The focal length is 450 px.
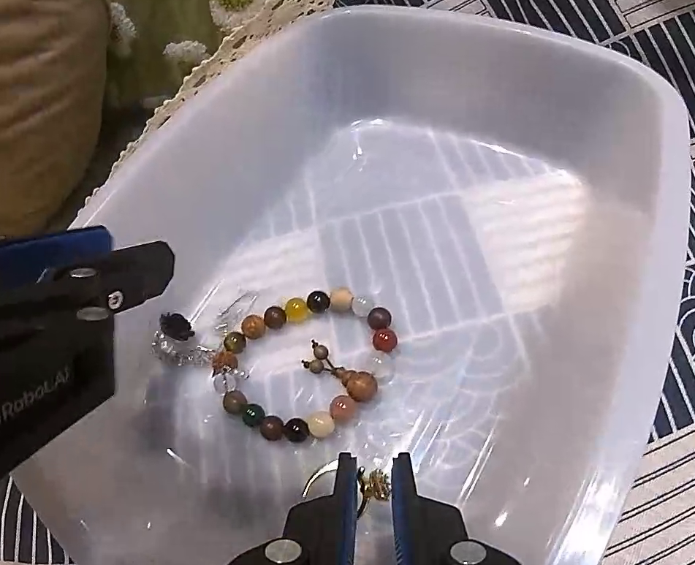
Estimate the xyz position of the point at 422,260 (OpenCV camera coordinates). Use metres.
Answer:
(0.034, -0.010, 0.205)

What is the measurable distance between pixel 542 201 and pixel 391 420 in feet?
0.44

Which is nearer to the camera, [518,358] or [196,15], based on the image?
[518,358]

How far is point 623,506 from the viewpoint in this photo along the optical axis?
77 mm

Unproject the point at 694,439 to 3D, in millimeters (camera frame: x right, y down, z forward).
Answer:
(140, 57, 133)

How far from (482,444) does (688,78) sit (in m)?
0.23

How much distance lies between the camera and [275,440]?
0.17 m

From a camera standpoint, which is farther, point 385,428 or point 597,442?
point 385,428

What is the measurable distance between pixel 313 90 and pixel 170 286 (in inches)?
5.41

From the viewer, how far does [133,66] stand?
0.27 meters

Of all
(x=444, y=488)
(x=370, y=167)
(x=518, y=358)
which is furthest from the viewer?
(x=370, y=167)

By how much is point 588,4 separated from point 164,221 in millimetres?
253

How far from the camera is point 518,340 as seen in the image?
174 mm

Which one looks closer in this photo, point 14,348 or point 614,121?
point 14,348

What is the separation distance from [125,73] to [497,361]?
1.015ft

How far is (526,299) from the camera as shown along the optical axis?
184 millimetres

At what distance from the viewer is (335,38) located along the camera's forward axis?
0.24m

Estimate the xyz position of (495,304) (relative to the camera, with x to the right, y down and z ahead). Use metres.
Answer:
(0.063, 0.008, 0.185)

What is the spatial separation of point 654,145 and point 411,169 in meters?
0.13

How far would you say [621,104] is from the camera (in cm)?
17.3

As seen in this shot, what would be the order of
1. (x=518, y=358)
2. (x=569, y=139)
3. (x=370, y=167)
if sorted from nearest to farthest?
(x=518, y=358), (x=569, y=139), (x=370, y=167)

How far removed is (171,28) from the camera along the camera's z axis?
0.769ft

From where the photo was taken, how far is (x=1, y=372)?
58mm
